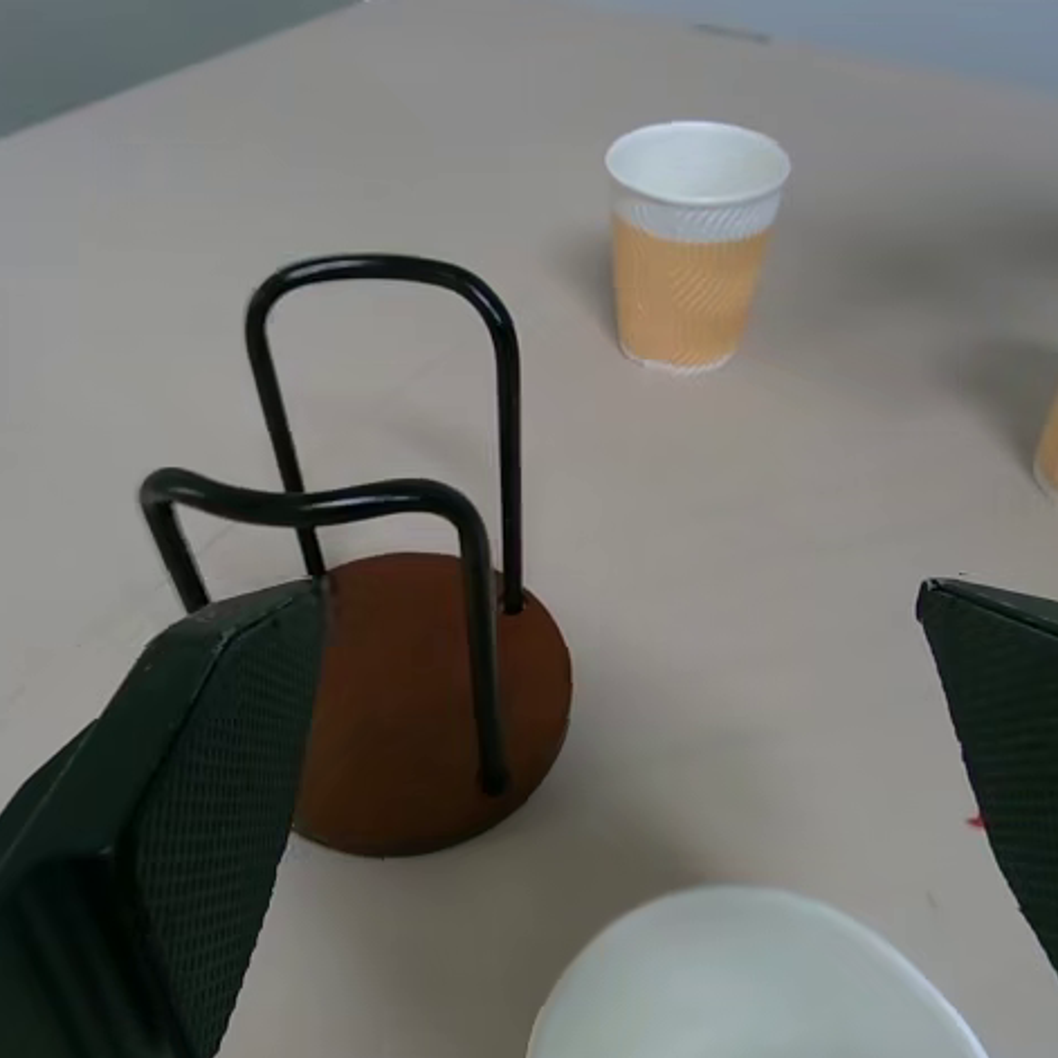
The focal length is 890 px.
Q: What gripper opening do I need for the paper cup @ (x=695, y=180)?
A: about 2.3 inches
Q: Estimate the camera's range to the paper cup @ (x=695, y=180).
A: about 14.2 inches
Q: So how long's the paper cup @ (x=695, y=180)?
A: about 4.0 inches
